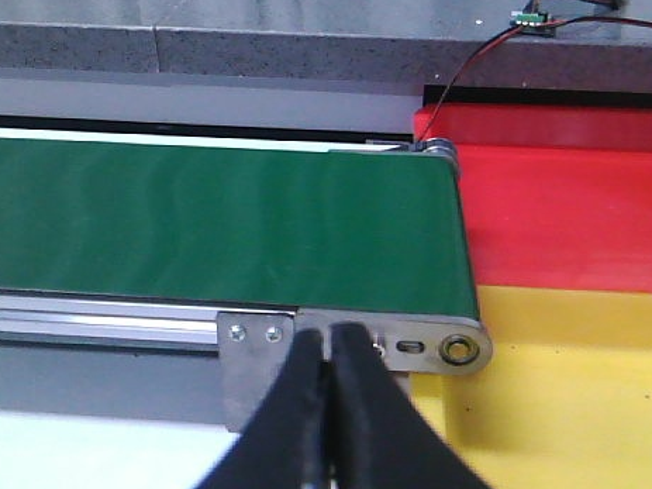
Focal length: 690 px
Depth-wise, of the spot at (240,176) and the spot at (403,399), the nearer is the spot at (403,399).
The distance between the lens and the spot at (21,422) is 33.4cm.
Along the camera's viewing axis, the spot at (634,186) is 52.1cm out.
When the spot at (375,99) and the spot at (525,477) are compared by distance to the camera, the closer is the spot at (525,477).
The distance of the spot at (525,477) from the spot at (403,399) is about 24.3cm.
Taking depth into account, the spot at (634,186) and the spot at (380,268) are 29.4cm apart.
Relative to the camera, the spot at (380,268) sits at a depth of 31.7cm.
